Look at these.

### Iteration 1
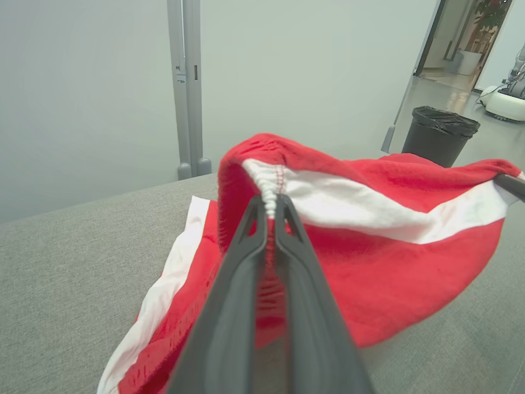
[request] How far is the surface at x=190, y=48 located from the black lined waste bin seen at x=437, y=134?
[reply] 106.8 centimeters
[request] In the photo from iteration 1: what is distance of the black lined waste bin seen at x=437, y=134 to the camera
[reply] 113.8 centimeters
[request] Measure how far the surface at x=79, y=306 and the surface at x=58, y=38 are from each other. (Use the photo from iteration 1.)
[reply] 51.2 centimeters

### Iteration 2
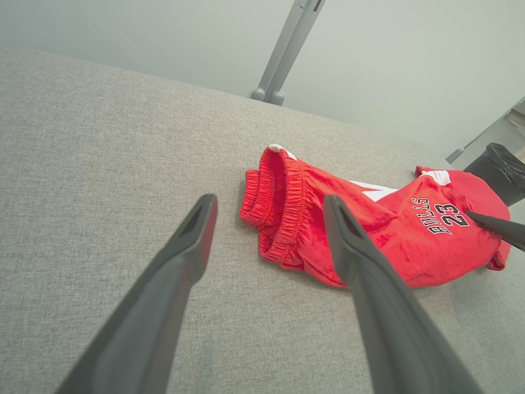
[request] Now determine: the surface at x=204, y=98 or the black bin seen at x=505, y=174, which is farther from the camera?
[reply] the black bin seen at x=505, y=174
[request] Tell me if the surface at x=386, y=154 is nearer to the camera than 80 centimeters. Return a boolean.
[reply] true
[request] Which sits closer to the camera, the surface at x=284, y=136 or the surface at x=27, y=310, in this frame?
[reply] the surface at x=27, y=310

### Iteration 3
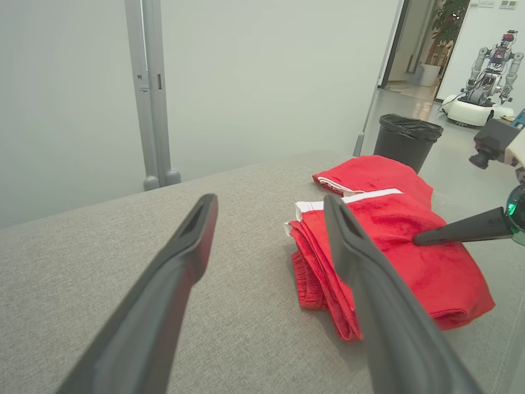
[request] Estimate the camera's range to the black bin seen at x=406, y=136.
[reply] 117.2 centimeters
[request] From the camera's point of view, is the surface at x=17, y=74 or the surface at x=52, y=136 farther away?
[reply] the surface at x=52, y=136
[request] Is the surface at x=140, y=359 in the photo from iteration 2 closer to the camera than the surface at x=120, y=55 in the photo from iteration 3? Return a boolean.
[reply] true
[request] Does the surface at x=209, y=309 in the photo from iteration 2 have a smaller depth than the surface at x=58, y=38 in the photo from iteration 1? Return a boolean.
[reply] true

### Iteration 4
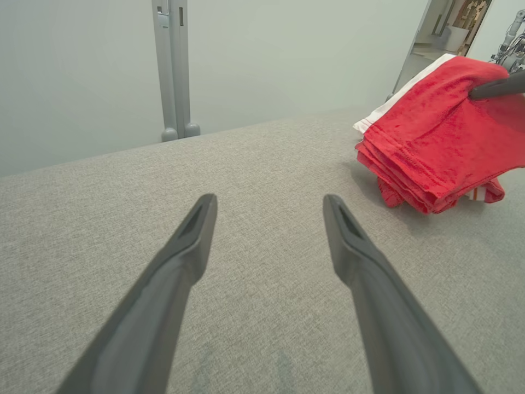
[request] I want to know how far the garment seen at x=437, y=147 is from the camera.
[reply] 26.7 centimeters
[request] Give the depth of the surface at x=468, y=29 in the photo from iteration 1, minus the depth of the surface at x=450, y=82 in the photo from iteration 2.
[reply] 273.7 centimeters

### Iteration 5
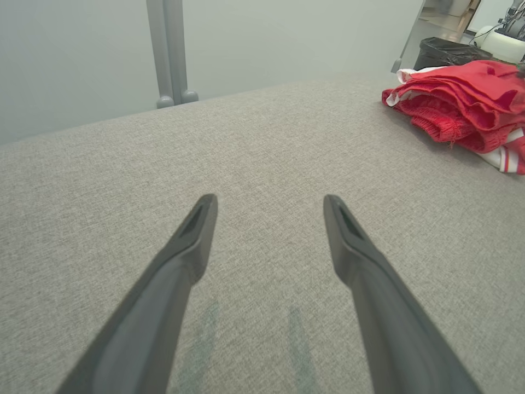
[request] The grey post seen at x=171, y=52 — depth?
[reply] 56.1 centimeters

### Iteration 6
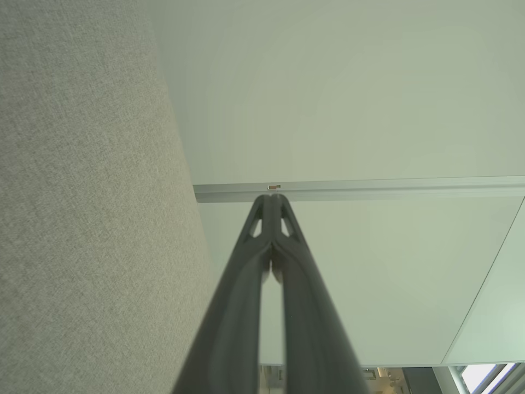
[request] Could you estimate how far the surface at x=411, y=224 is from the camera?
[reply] 83.8 centimeters
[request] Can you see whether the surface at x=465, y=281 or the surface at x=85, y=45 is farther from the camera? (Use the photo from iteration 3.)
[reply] the surface at x=85, y=45
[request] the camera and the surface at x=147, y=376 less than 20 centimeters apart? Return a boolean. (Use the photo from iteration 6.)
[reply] false
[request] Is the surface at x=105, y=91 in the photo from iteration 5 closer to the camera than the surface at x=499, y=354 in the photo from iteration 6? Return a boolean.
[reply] true
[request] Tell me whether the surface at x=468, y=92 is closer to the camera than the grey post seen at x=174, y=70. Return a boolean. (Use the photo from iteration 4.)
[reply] true
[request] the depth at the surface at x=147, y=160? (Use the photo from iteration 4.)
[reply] 33.8 centimeters
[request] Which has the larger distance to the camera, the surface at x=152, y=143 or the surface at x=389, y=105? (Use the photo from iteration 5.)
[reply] the surface at x=389, y=105
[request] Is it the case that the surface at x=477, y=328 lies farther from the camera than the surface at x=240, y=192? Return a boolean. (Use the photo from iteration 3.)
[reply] false
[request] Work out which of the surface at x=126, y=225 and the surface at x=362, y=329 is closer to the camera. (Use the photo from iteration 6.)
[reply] the surface at x=126, y=225
